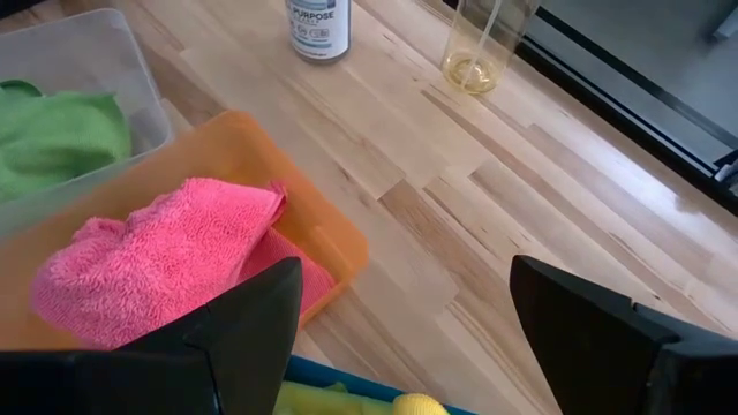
Considering only the image's vertical axis, to reach the orange basket at <226, 151>, which way does the pink towel at <142, 269> need to move?

Up.

Which way must the green towel at <65, 134> move to reach the orange basket at <226, 151>, left or right?

Right.

The pink towel at <142, 269> doesn't move. Which direction in the frame, up or down, does the green towel at <65, 134> have to travel to reach it?

Down.

Name the horizontal side of the pink towel at <142, 269>, as seen in the picture, where the gripper is.

Right.

Taking the orange basket at <226, 151> as the reference, is the pink towel at <142, 269> farther or closer from the camera's point of view?

Closer.

